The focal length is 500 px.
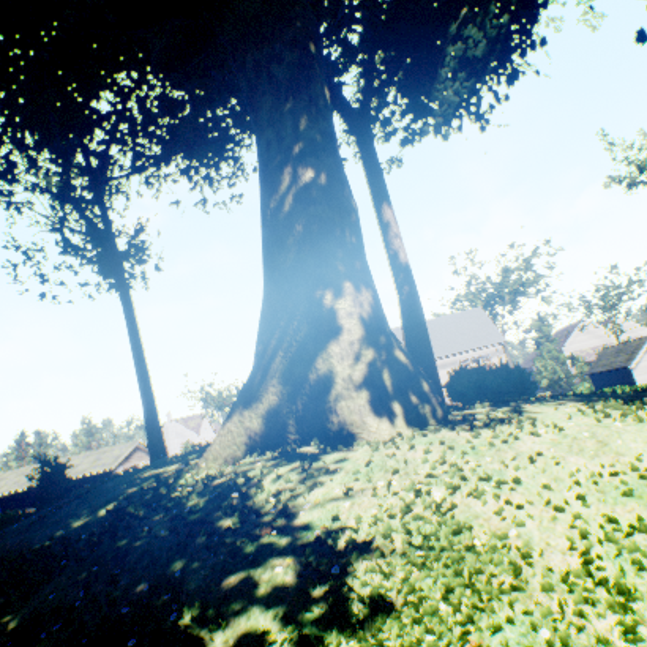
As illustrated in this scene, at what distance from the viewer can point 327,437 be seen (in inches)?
340

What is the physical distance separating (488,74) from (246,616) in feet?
47.6

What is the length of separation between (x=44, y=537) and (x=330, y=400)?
642 centimetres

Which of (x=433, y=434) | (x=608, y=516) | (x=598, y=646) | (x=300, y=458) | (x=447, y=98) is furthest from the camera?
(x=447, y=98)

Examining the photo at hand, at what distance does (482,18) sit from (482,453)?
1218 cm

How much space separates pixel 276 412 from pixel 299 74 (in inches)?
256

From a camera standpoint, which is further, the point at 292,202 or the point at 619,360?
the point at 619,360

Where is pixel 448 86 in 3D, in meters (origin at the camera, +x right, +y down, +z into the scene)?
(3.42, -6.54, 13.67)

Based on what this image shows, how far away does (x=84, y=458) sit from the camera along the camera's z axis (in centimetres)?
5216

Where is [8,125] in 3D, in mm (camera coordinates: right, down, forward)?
(-13300, -8382, 20232)

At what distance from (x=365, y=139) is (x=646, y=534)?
13445mm

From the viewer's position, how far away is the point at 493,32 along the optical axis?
13.4 meters

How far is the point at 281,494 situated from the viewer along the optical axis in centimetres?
697

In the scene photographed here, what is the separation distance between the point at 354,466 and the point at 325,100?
7121 mm

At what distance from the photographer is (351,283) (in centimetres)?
918

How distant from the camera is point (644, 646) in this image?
11.5ft

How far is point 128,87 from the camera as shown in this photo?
17.5 meters

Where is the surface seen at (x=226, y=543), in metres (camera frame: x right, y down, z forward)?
(-1.19, 2.64, 6.21)

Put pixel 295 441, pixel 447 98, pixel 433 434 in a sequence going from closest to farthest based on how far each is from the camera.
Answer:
pixel 433 434
pixel 295 441
pixel 447 98

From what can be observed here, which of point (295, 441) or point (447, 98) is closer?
point (295, 441)

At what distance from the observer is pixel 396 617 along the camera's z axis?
14.2 ft

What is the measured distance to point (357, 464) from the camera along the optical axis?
7392 mm
